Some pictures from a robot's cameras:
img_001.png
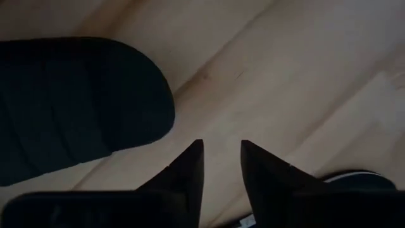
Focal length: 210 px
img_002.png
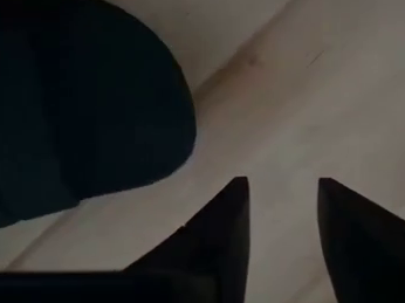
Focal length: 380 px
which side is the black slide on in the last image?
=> Left
